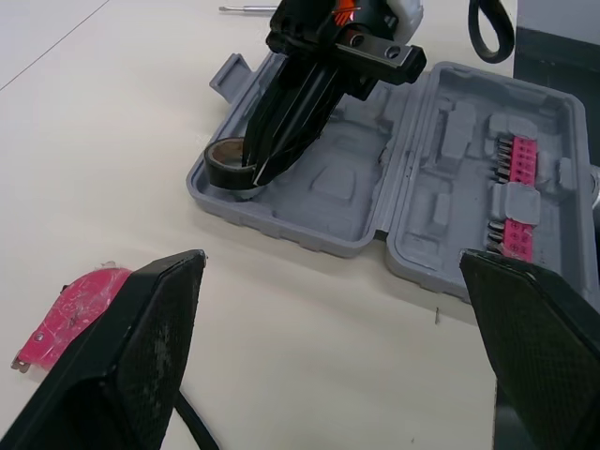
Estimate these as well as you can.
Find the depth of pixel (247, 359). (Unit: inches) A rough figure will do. 8 inches, roughly.
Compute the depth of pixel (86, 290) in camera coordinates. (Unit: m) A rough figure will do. The depth is 0.19 meters.
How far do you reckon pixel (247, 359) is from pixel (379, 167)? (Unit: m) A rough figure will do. roughly 0.15 meters
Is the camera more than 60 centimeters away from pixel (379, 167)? No
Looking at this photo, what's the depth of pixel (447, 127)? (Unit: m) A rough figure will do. Maybe 0.27 meters.
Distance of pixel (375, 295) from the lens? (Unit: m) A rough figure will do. Close to 0.22 meters.
